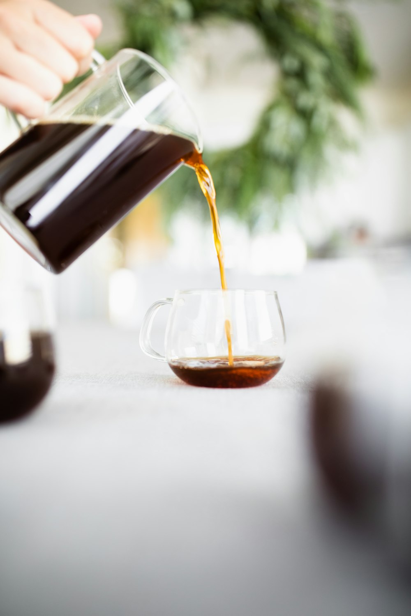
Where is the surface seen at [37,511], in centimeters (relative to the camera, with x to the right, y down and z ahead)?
(-9, 11, 29)

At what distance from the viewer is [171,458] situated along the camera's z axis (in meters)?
0.29

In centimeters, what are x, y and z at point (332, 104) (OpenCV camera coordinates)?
(44, -71, 193)

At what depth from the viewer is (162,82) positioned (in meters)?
0.48

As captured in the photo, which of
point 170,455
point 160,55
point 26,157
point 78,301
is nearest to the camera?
point 170,455

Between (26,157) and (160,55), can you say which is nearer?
(26,157)

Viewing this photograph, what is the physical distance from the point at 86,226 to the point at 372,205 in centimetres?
584

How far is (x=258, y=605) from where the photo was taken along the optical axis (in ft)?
0.97

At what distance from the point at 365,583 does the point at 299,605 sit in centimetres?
5

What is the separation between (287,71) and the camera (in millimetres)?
1846

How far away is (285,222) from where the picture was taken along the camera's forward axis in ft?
6.47

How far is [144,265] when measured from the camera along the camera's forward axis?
2889 millimetres

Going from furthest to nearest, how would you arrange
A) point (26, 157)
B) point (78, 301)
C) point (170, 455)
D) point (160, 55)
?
point (78, 301) → point (160, 55) → point (26, 157) → point (170, 455)

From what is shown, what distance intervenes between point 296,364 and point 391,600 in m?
0.29

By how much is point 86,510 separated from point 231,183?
1736 millimetres

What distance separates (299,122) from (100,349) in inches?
54.8

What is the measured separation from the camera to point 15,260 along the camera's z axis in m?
2.66

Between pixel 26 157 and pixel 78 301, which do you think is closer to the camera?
pixel 26 157

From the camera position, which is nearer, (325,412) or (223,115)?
(325,412)

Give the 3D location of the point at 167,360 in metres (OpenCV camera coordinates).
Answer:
(-0.03, 0.04, 0.46)

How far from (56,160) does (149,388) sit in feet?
0.65

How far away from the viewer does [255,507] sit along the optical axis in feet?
0.97

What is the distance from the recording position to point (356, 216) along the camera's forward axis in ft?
19.3
